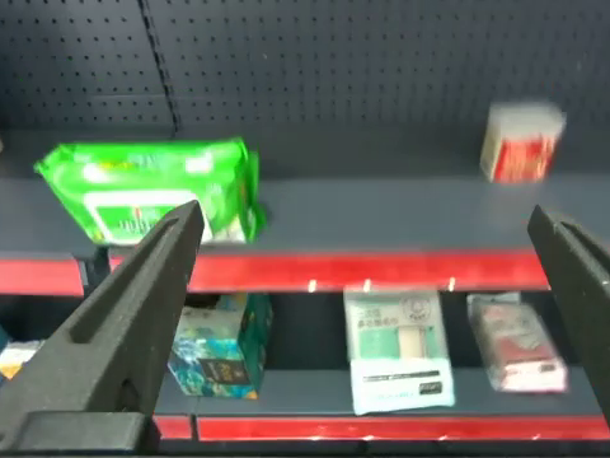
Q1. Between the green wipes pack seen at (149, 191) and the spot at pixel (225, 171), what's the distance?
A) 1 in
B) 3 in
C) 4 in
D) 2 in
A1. B)

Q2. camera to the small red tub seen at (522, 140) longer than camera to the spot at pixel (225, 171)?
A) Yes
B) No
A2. A)

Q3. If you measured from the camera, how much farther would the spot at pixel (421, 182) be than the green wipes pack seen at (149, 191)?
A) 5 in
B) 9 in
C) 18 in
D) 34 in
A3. A)

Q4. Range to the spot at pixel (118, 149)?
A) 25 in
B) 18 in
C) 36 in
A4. B)

